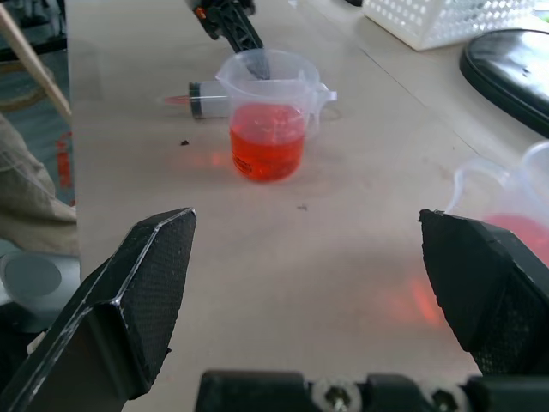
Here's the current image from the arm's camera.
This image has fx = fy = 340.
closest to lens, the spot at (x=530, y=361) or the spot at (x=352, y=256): spot at (x=530, y=361)
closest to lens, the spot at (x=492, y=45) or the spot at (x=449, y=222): spot at (x=449, y=222)
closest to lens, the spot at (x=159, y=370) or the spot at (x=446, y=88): spot at (x=159, y=370)
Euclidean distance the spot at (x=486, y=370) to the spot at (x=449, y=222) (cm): 3.4
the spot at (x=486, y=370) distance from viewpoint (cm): 7.1
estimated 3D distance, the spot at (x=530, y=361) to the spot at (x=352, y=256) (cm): 19.4
